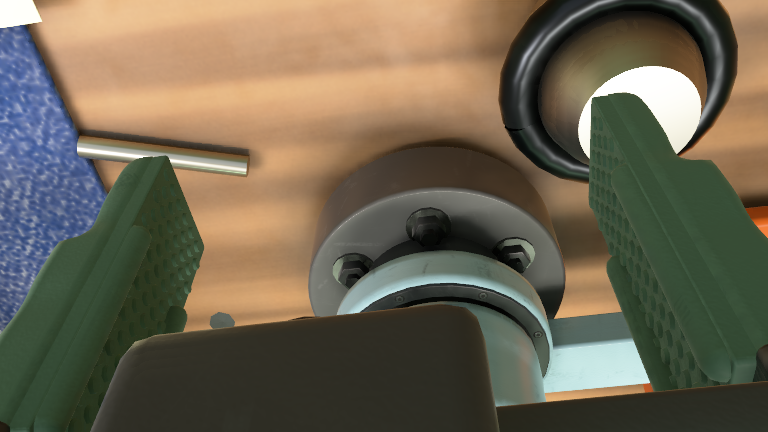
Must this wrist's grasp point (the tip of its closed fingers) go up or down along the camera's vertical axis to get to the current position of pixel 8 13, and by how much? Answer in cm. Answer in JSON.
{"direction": "up", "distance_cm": 9.4}

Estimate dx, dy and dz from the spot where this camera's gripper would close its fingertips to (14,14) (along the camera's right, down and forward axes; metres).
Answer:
(-0.187, -0.093, 0.185)

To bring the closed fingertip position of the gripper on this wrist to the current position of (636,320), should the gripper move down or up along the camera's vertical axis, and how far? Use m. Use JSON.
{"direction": "down", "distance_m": 0.028}

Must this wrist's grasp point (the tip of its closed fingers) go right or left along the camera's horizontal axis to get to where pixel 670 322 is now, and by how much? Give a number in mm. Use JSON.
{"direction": "right", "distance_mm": 46}

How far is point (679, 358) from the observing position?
0.106 metres

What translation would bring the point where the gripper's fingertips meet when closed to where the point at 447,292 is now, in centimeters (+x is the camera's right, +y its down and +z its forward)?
(3.2, 4.7, 18.0)

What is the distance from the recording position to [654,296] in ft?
0.382

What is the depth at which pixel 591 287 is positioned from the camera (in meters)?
0.483

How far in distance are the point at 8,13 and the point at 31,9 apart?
0.041ft

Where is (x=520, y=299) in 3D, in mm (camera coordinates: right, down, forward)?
(69, 42, 343)

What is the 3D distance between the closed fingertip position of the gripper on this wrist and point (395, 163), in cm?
23.9

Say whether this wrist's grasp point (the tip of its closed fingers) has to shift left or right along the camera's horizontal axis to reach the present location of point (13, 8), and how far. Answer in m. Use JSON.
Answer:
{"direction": "left", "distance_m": 0.187}

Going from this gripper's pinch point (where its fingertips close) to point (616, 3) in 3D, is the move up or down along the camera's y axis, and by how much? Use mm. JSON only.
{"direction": "up", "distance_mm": 83}

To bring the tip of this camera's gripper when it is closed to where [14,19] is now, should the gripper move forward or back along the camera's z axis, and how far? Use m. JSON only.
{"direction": "forward", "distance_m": 0.186}

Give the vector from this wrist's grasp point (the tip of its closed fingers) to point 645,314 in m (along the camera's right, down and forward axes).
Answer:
(0.047, 0.027, -0.037)

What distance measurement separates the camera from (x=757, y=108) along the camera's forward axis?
0.398 meters

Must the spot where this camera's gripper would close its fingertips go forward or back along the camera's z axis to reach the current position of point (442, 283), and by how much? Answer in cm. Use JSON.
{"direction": "forward", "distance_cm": 17.8}

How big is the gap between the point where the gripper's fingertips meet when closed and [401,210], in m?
0.219
